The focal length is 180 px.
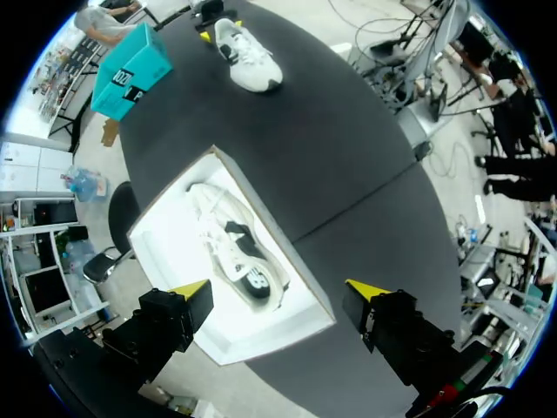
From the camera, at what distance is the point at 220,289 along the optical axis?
387 millimetres

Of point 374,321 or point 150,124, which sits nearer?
point 374,321

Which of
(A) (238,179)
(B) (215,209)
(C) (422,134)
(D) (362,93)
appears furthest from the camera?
(C) (422,134)

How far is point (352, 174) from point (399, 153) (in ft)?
0.46

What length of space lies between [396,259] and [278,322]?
0.32 metres

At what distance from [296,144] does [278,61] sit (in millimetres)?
261

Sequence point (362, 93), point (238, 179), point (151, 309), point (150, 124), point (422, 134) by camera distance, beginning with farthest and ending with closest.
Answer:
1. point (422, 134)
2. point (150, 124)
3. point (362, 93)
4. point (238, 179)
5. point (151, 309)

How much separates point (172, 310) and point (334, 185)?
0.36 metres

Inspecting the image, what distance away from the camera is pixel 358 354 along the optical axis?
1.214ft

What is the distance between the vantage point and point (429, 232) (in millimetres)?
348

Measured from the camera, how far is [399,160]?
0.35m

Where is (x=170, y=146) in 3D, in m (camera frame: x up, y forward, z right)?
(0.176, 0.399, -0.287)

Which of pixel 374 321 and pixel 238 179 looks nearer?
pixel 374 321

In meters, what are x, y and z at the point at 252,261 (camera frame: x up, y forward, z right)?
(-0.079, 0.295, -0.044)

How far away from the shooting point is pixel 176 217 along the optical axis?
0.39m

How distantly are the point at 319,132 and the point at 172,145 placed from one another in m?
0.37

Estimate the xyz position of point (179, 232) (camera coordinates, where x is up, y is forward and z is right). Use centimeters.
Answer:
(-4.6, 39.1, -23.6)

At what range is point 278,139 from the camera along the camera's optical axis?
37.5 cm

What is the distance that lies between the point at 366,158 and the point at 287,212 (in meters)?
0.21

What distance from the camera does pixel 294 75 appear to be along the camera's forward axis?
0.36 meters

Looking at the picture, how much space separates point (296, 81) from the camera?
36.6 centimetres

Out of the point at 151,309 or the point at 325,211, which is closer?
the point at 151,309

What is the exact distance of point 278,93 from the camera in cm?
37.1
